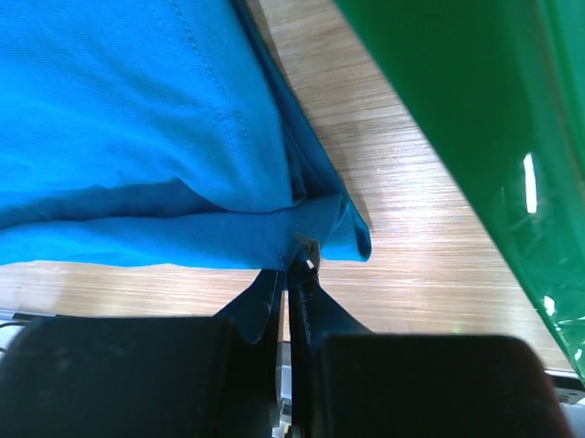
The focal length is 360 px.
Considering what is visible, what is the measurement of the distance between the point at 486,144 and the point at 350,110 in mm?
43

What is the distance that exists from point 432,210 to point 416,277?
0.223 ft

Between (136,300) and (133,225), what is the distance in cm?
23.4

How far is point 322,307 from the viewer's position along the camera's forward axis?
0.09m

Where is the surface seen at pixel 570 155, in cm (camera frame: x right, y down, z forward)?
(8.2, -1.9, 10.5)

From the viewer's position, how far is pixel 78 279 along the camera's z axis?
1.150 feet

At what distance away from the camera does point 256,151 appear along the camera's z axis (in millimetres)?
125

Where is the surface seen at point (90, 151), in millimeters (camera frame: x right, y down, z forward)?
(-84, -28, 147)

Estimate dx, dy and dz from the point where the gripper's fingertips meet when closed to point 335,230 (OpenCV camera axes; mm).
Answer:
(20, -13, 0)

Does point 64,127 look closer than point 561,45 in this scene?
No

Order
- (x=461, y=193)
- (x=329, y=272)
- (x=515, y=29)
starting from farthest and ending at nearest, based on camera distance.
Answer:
(x=329, y=272) → (x=461, y=193) → (x=515, y=29)

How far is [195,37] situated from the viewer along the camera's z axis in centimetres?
9.7

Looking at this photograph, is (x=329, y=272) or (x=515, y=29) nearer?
(x=515, y=29)

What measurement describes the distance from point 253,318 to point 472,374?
2.22 inches

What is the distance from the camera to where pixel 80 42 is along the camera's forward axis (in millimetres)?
106

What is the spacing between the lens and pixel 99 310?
45.5 centimetres

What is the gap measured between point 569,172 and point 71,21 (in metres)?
0.15

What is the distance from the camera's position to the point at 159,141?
0.13 m

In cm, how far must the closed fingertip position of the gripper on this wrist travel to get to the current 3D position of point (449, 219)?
7.0

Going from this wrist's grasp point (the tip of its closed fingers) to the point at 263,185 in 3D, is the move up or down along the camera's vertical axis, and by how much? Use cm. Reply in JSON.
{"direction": "up", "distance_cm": 3.0}

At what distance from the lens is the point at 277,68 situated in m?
0.10

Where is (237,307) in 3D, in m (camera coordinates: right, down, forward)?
(-0.014, 0.022, 0.087)

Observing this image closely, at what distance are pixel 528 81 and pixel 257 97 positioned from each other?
0.241ft

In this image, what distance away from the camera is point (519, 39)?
0.08 metres

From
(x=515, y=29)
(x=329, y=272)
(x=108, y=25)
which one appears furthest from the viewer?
(x=329, y=272)

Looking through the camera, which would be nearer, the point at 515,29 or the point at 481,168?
the point at 515,29

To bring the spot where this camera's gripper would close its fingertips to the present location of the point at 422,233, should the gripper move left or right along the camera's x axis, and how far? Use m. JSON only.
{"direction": "right", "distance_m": 0.062}
